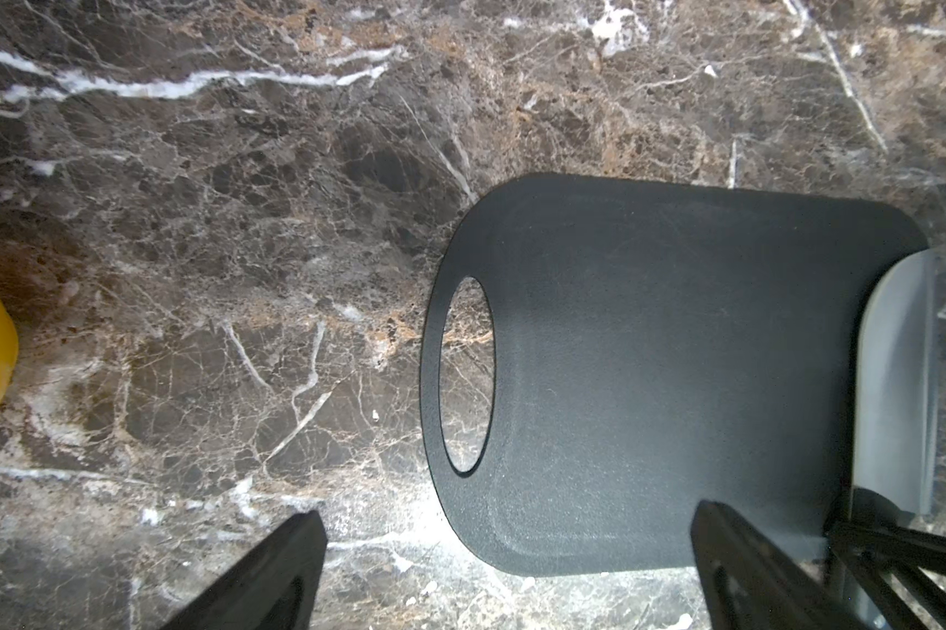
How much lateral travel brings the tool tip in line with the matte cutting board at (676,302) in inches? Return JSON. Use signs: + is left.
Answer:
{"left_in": -4.2}
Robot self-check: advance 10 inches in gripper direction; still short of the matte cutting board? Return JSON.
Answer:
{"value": false}
